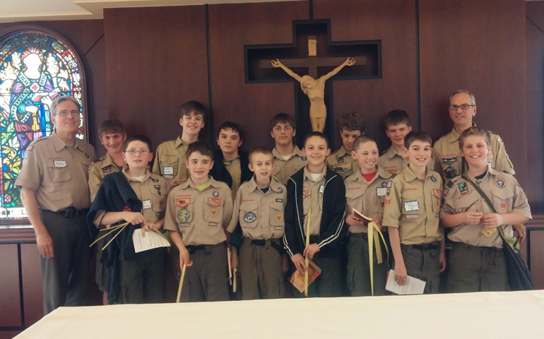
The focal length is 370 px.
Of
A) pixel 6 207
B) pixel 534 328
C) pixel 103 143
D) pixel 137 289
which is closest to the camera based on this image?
pixel 534 328

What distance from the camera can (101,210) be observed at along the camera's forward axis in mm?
2568

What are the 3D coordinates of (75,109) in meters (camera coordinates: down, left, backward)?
(-0.48, 1.56, -2.98)

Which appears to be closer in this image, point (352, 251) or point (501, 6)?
point (352, 251)

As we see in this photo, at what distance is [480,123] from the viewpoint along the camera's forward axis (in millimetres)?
3307

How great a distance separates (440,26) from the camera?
3.27 metres

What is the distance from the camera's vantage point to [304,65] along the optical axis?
334cm

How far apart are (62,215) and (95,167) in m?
0.43

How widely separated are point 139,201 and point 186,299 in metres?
0.74

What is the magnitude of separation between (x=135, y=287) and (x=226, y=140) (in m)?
1.26

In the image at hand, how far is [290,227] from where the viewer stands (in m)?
2.58

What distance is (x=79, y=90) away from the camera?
148 inches

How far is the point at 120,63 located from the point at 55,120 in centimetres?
78

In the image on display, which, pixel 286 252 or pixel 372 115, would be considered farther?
pixel 372 115

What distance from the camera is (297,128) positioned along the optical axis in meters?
3.43

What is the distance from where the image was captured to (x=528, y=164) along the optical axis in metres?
3.54

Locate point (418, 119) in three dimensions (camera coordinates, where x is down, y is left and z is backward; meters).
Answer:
(-0.45, -1.30, -3.31)

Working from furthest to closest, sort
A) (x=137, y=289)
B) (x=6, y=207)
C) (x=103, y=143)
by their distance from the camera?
(x=6, y=207), (x=103, y=143), (x=137, y=289)

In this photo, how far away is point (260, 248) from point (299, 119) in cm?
134

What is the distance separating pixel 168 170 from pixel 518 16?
129 inches

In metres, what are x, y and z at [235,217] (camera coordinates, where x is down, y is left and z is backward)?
(0.34, 0.26, -2.66)

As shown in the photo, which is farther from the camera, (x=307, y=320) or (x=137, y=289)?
(x=137, y=289)

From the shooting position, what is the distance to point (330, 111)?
335 centimetres
